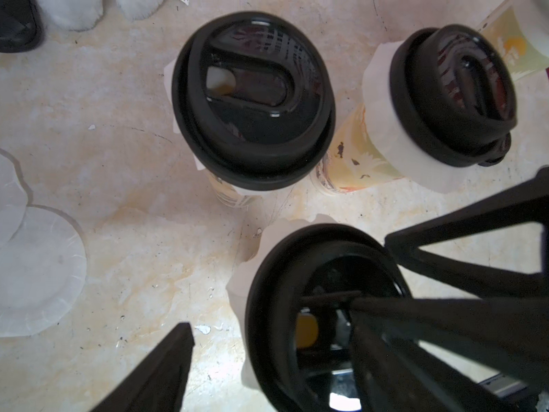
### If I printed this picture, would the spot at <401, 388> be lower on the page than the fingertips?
yes

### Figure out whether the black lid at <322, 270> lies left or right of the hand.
right

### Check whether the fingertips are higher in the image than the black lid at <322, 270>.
no

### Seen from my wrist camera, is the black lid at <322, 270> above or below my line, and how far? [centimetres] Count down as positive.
-1.7

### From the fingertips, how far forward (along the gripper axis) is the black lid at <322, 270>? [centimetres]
1.7

